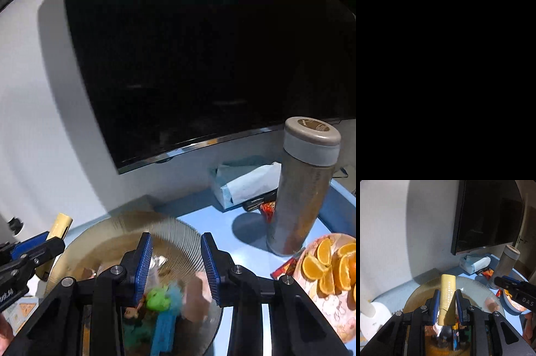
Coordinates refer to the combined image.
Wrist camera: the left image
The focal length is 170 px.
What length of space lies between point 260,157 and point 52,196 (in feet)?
1.57

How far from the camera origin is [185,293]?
0.665 ft

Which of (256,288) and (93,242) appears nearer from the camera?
(256,288)

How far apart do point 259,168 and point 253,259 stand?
166 mm

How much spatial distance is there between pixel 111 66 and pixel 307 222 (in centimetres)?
29.8

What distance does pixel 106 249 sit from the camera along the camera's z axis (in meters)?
0.27

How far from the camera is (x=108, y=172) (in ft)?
1.02

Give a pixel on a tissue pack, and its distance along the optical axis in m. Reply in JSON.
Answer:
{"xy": [244, 181], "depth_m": 0.296}

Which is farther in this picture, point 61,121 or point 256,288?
point 61,121

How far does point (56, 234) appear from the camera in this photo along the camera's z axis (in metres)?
0.13

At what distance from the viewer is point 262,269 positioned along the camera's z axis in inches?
8.22

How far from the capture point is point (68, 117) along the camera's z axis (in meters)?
0.24

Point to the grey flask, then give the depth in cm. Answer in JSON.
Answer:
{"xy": [302, 192], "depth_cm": 15.0}

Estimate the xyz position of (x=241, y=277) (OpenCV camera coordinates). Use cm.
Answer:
(3.0, 4.6, 6.5)

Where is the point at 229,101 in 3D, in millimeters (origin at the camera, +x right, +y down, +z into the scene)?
(65, -98, 194)

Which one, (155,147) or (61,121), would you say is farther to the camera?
(61,121)

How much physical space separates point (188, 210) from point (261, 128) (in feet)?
0.72

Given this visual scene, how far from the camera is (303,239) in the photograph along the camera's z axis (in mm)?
189

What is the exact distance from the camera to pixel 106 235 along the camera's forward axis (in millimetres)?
267
